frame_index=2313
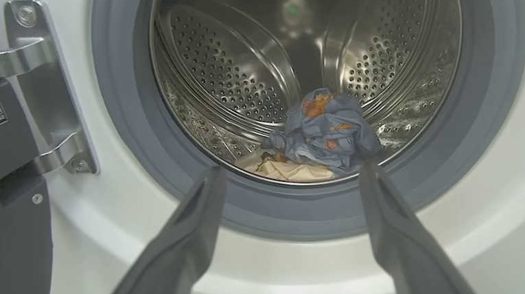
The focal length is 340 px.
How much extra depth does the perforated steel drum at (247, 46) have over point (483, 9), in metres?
0.324
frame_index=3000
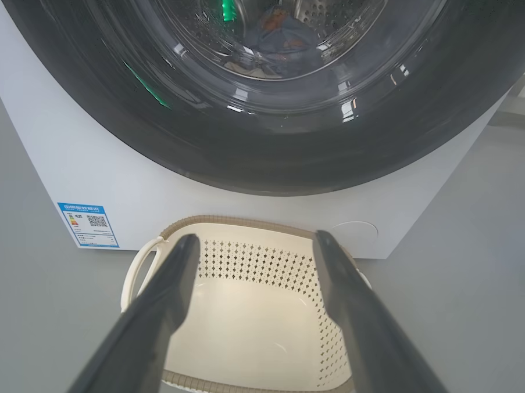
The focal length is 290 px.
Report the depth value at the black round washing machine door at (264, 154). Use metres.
0.310
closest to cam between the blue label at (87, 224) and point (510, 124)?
blue label at (87, 224)
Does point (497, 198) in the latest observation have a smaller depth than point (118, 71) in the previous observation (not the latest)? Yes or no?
no
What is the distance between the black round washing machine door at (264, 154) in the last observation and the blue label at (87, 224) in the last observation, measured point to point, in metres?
0.309
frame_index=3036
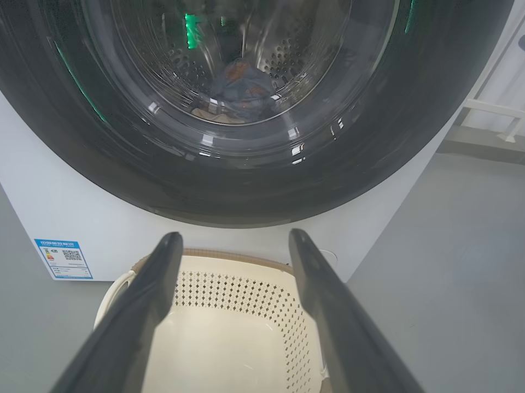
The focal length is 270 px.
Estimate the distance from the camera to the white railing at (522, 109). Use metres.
1.225
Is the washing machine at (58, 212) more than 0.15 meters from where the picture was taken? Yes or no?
yes
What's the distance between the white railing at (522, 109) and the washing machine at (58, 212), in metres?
1.777
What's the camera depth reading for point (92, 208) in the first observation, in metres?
0.305
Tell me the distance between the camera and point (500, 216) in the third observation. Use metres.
0.927
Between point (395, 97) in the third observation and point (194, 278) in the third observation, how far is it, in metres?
0.377
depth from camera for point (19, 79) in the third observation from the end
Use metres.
0.218
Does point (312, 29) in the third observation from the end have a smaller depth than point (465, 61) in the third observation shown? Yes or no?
no
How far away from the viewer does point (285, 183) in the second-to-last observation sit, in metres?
0.332
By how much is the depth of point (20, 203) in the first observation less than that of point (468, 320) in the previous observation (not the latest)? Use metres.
0.251
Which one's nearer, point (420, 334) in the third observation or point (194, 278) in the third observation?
point (194, 278) in the third observation
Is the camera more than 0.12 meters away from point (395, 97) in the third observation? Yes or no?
yes
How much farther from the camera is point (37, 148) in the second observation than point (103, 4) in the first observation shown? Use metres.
0.118
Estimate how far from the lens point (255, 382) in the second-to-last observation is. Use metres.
0.376
